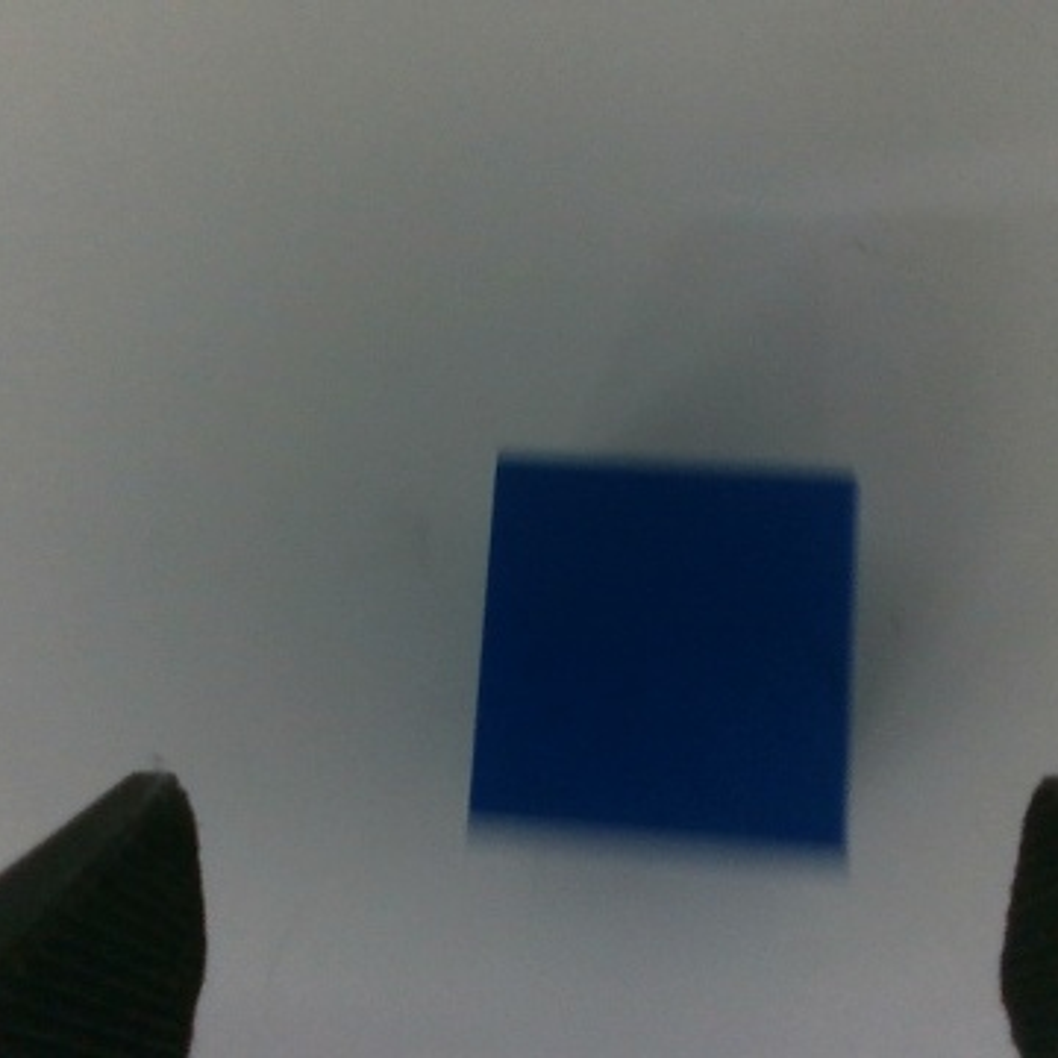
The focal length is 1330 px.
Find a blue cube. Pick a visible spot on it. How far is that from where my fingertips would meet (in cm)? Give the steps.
Where the fingertips would meet: at (603, 880), depth ~ 11.9 cm
Blue cube: at (662, 689), depth ~ 18.2 cm
Ahead = object depth - fingertip depth = 18.2 - 11.9 = 6.3 cm
Right of the fingertips ~ 1.2 cm
Down from the fingertips ~ -0.9 cm
Distance = sqrt(ahead**2 + right**2 + down**2) = sqrt(6.3**2 + 1.2**2 + (-0.9)**2) = 6.5 cm
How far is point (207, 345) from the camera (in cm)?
24.9
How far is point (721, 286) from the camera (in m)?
0.238
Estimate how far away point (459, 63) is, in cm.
24.3
